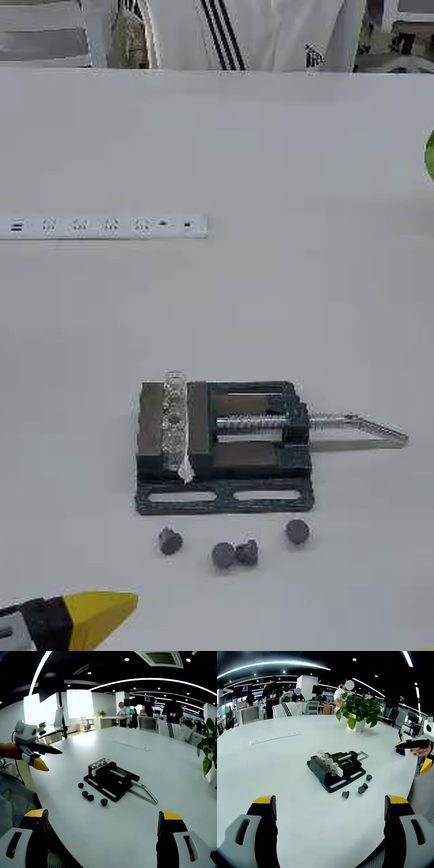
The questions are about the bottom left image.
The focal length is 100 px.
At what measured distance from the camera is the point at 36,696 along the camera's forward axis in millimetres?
2687

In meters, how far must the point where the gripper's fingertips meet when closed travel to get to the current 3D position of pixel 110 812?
0.111

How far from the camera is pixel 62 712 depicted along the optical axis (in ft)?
2.804

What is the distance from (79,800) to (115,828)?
0.131 m

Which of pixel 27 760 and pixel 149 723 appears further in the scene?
pixel 149 723

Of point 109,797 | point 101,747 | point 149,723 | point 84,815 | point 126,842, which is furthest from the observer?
point 149,723

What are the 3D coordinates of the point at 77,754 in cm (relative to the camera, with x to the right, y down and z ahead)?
(-17.4, -2.8, 52.1)

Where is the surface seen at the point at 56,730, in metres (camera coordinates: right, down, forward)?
(-0.527, -0.307, 0.857)

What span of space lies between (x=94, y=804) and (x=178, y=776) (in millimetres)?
345

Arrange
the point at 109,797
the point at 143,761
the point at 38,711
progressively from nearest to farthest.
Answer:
1. the point at 109,797
2. the point at 143,761
3. the point at 38,711

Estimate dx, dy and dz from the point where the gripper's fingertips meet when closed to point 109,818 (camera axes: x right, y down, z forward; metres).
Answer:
(0.011, 0.071, 0.076)

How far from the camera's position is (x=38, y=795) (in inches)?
9.77

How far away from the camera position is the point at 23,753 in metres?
0.166

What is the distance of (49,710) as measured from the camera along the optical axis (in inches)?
133.26

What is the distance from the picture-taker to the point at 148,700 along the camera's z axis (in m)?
2.345

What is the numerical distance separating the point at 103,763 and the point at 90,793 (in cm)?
11.4

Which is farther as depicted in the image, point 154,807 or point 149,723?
point 149,723

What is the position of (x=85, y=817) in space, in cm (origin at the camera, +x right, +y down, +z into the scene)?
(-5.4, 14.2, 19.9)

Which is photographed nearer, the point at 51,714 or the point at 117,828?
the point at 117,828

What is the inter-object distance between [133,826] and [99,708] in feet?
19.724

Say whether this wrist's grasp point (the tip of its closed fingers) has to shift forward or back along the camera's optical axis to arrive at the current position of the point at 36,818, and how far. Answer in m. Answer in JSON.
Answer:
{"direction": "back", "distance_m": 0.060}

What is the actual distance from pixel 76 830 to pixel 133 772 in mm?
281

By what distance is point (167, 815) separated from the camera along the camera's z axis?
83 mm

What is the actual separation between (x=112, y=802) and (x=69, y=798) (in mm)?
128

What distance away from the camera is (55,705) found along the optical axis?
3467 mm

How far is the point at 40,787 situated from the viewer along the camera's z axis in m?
0.283

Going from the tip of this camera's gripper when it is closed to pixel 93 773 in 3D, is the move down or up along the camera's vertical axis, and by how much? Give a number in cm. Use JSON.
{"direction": "up", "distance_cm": 2.6}
